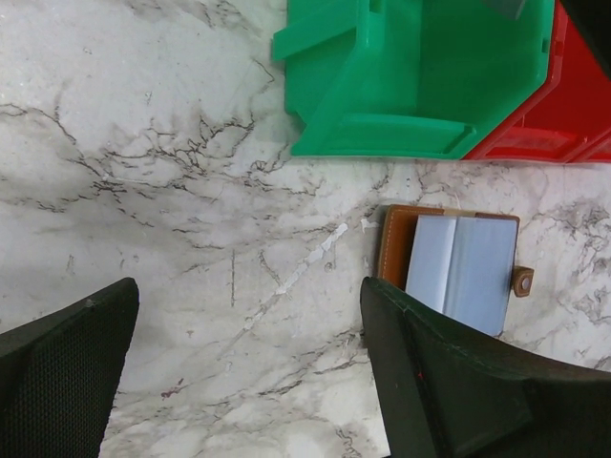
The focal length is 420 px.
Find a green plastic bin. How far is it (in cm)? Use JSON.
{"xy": [412, 72], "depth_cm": 26.3}
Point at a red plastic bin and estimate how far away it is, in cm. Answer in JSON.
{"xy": [573, 126], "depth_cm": 29.1}
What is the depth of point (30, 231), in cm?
18.1
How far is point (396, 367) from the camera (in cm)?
11.0
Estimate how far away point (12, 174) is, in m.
0.175
